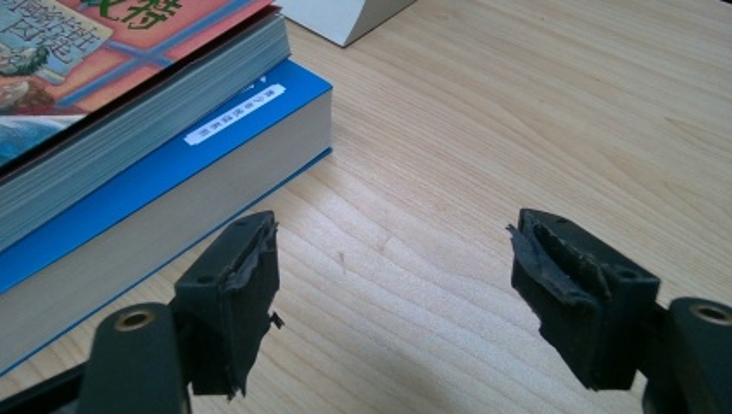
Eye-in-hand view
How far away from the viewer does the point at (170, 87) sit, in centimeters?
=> 13.1
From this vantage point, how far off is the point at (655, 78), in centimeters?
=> 24.2
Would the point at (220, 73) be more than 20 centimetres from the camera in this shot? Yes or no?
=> No
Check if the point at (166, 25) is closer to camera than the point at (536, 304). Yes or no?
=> No
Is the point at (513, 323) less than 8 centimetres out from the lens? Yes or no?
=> No
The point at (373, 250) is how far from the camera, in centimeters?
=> 15.9
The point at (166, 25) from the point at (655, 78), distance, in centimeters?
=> 28.3
